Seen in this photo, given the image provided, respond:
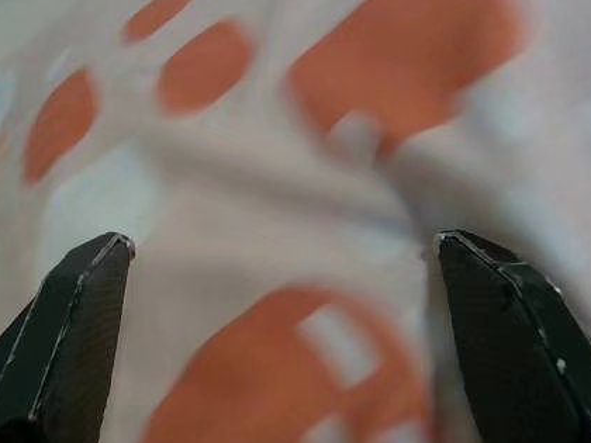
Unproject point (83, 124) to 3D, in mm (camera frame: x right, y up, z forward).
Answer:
(-62, 28, 162)

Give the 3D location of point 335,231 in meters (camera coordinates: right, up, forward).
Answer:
(0.008, -0.002, 0.113)

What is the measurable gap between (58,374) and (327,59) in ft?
0.276

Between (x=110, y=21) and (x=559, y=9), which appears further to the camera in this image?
(x=110, y=21)

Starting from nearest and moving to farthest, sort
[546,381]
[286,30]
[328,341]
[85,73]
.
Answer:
1. [546,381]
2. [328,341]
3. [286,30]
4. [85,73]

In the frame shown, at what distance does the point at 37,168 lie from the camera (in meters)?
0.164

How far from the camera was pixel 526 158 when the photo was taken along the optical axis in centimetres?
9.9

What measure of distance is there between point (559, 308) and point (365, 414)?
33 mm

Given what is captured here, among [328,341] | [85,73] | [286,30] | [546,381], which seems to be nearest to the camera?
[546,381]

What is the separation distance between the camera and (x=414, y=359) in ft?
0.326

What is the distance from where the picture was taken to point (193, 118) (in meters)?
0.136

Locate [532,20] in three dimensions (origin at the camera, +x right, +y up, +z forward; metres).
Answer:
(0.044, 0.038, 0.109)

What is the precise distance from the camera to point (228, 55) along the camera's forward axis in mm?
144

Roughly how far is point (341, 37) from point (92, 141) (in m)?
0.074

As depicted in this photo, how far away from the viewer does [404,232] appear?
0.362ft

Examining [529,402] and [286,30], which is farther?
[286,30]

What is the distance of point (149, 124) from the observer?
0.468ft

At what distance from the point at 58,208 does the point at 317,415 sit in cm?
8.8

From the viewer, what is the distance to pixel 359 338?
10.1 cm

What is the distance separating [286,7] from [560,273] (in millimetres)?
92

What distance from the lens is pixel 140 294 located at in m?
0.118

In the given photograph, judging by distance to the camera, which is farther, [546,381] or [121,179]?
[121,179]
